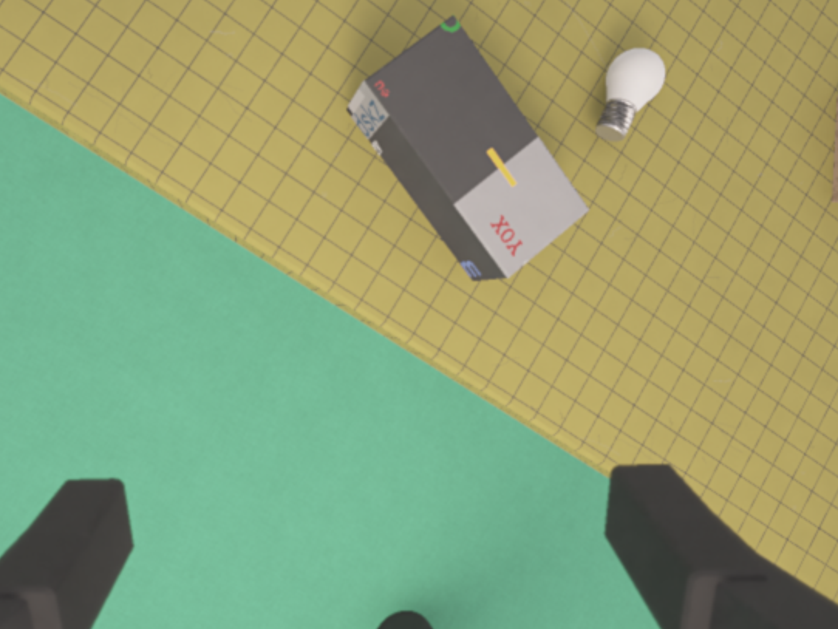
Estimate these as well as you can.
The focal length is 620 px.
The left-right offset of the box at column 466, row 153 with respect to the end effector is 0.035 meters to the right.
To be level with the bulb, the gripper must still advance 0.163 meters.
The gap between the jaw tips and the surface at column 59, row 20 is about 0.199 meters.
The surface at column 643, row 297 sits 0.199 meters from the gripper's fingertips.
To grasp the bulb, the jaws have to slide right.
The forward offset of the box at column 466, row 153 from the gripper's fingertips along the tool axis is 0.125 meters.
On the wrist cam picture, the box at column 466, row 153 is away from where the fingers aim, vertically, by 0.050 meters up.
